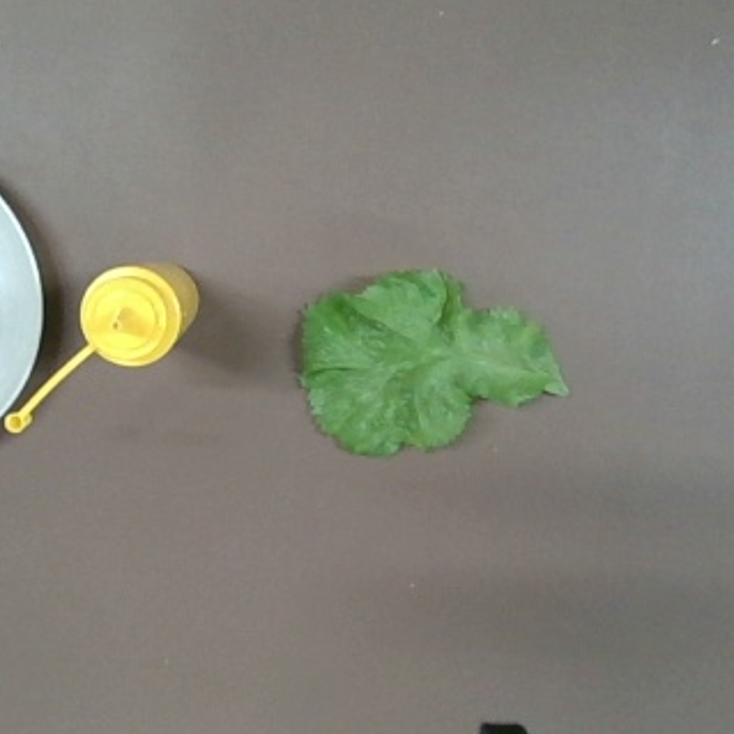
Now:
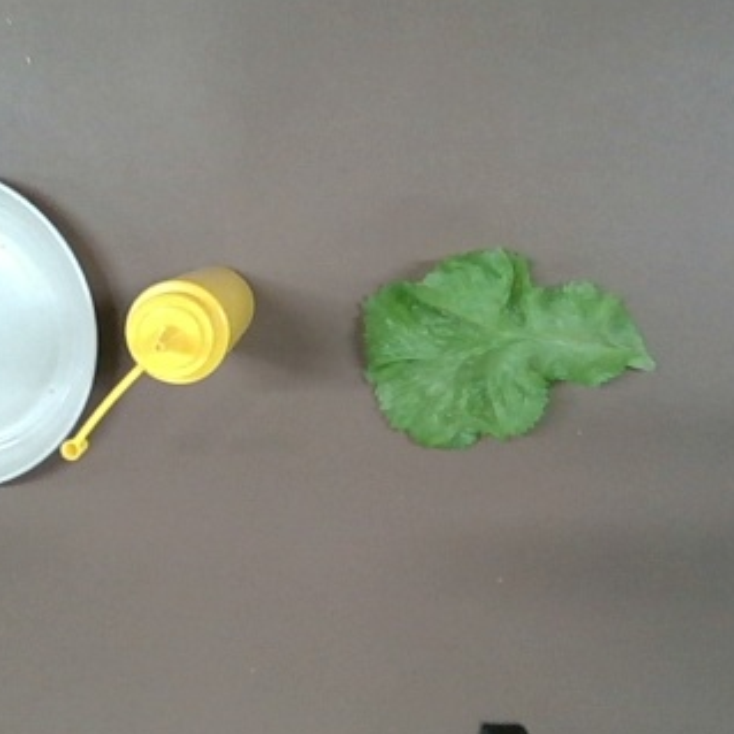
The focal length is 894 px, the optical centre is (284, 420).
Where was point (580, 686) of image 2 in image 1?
[479, 692]
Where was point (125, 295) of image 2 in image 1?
[73, 281]
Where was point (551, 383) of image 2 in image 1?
[473, 399]
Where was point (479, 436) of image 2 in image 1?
[403, 445]
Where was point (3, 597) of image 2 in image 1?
out of view
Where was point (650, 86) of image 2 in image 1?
[581, 134]
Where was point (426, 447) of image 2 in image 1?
[352, 453]
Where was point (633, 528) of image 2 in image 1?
[538, 543]
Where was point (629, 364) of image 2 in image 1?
[545, 389]
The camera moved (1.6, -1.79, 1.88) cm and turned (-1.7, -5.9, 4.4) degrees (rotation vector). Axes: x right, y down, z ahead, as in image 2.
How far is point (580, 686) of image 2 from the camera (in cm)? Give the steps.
Same point in image 1: (479, 692)
Lens distortion: small
Corrected for the turn = (479, 692) rotated by (1.7, 5.9, -4.4) degrees = (596, 651)
Parallax in y = 651 - 686 = -35 px
Pixels from centre = 651 - 420 = 231 px
Depth = (focal length * move down - pixels from centre * move ahead) / parallax = (894 * (-1.79) - 231 * 1.88) / (-35) = (-1600.26 - 434.28) / (-35) = -2034.54 / (-35) = 58.1 cm
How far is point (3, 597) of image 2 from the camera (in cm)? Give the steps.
Same point in image 1: out of view, so can't triangulate
Depth by eye: about 60.0 cm
